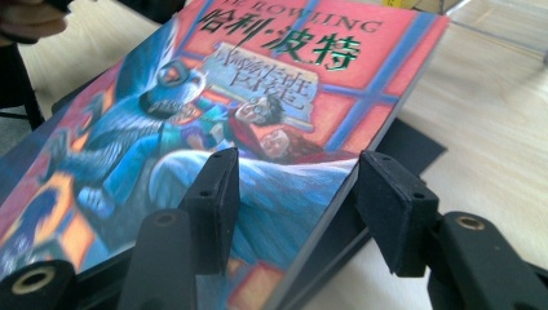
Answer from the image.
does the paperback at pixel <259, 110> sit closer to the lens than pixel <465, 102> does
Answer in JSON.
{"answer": true}
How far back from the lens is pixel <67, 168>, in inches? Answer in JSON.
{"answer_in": 4.8}
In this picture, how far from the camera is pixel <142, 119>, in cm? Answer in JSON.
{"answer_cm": 13.4}
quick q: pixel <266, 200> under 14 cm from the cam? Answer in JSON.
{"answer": true}
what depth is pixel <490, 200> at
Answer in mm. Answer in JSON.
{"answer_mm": 141}
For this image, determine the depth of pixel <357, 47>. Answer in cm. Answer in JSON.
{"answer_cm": 13.1}
